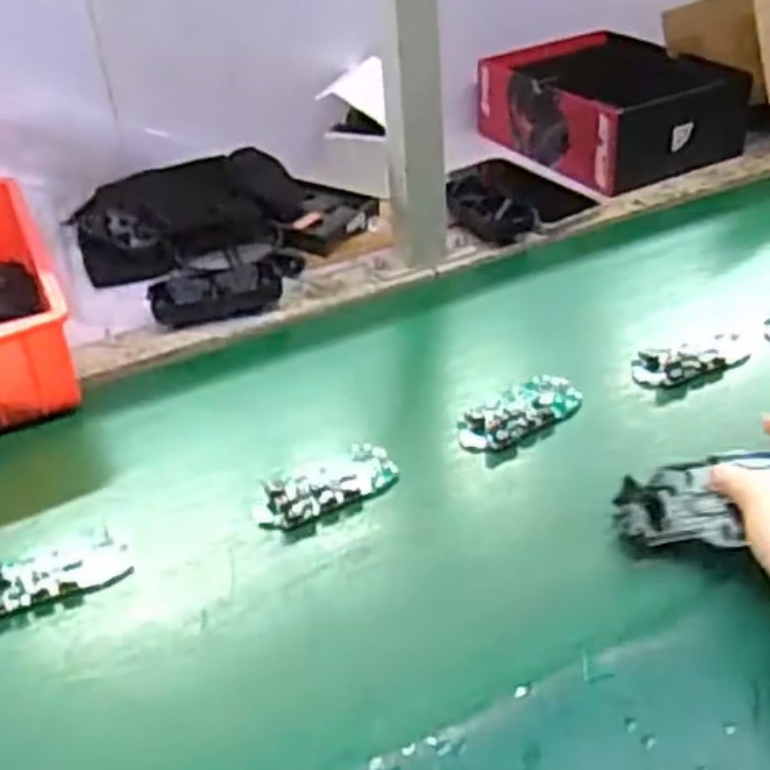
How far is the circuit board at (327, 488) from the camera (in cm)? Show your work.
Endpoints: (256, 516), (395, 462)
True size: about 10.0 cm
Size in the image = sqrt((395 - 256)^2 + (516 - 462)^2) = 149 px
Focal length: about 970 px
Depth = focal length * true size / size in the image = 970 * 10.0 / 149 = 65.1 cm
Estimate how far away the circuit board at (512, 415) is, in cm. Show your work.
Endpoints: (461, 448), (576, 387)
True size: about 9.4 cm
Size in the image = sqrt((576 - 461)^2 + (448 - 387)^2) = 130 px
Depth = focal length * true size / size in the image = 970 * 9.4 / 130 = 70.1 cm
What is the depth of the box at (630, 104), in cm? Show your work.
Endpoints: (477, 114), (749, 114)
True size: about 30.3 cm
Size in the image = 749 - 477 = 272 px
Depth = focal length * true size / size in the image = 970 * 30.3 / 272 = 108.1 cm
